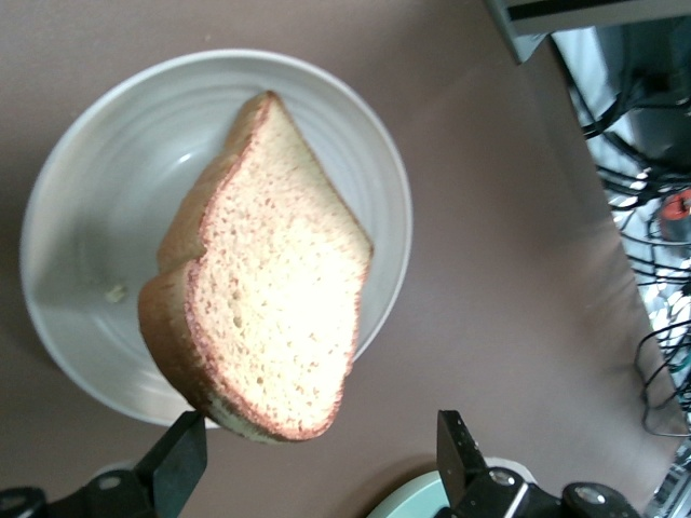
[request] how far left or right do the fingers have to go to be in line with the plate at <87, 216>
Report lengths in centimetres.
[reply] The side offset from the fingertips to the plate at <87, 216> works out to 10 cm to the left.
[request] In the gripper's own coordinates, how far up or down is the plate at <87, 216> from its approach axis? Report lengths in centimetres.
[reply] The up/down move of the end effector in its own frame that lines it up with the plate at <87, 216> is 8 cm up.
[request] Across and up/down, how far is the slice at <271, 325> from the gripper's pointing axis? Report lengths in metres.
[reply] The in-plane displacement from the gripper axis to the slice at <271, 325> amounts to 0.02 m to the left and 0.04 m up.
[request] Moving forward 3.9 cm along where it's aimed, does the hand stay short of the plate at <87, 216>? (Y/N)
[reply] N.
